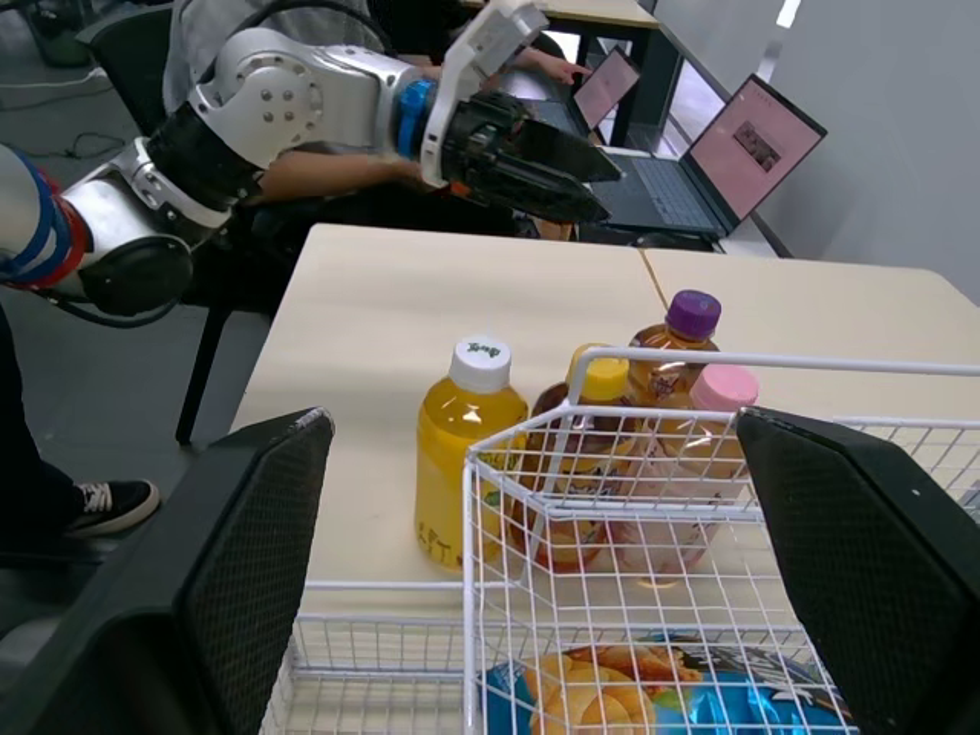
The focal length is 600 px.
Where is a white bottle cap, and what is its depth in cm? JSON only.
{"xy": [481, 359], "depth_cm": 29.2}
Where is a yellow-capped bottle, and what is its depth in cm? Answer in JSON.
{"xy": [470, 405], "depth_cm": 30.1}
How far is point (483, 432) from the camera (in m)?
0.30
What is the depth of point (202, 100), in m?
0.34
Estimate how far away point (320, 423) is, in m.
0.10
